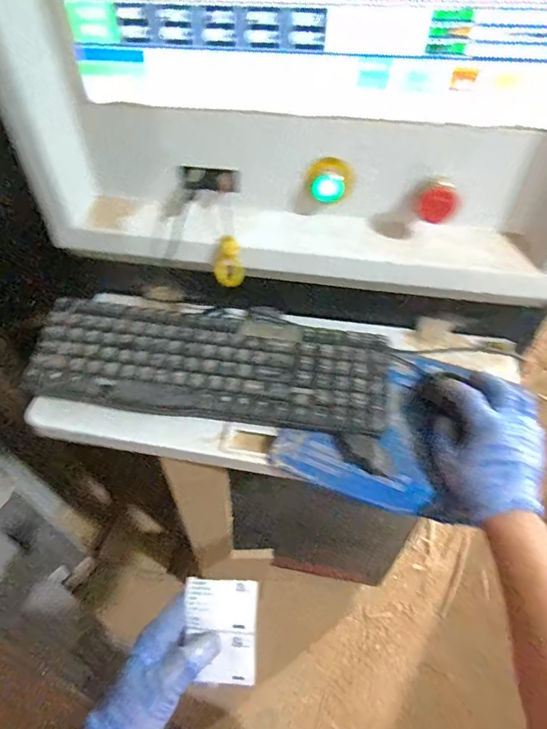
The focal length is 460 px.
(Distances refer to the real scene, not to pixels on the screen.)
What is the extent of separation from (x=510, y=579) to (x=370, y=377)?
0.741ft

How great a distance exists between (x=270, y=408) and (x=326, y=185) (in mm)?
225

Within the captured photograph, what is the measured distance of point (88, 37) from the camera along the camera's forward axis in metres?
0.42

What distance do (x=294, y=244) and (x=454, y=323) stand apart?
22.5cm

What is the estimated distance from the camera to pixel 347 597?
1.36 m

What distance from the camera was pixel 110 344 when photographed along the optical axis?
0.52 m

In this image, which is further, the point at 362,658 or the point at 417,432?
the point at 362,658

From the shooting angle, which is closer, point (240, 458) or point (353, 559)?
point (240, 458)

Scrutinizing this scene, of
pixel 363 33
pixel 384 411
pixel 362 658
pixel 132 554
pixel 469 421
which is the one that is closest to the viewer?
pixel 363 33

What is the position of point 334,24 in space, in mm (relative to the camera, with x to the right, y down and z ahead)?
(47, -263, 380)

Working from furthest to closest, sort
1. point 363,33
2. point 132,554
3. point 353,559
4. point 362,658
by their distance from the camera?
point 132,554 → point 362,658 → point 353,559 → point 363,33

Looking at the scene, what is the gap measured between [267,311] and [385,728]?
1355mm

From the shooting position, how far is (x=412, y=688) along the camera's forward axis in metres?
1.31

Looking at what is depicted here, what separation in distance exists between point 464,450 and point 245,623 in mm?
256

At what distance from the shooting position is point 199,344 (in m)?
0.52

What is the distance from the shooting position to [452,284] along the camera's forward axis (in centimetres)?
49.8

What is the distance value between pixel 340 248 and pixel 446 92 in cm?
16.0

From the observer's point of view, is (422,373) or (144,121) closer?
(144,121)

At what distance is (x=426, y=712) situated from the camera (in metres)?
1.26

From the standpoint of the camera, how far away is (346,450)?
0.46m

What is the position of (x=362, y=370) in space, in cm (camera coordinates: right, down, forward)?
(9.7, 0.9, 50.3)

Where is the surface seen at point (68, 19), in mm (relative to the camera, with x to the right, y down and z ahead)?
(-177, -296, 413)

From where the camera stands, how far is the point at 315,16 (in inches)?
14.89
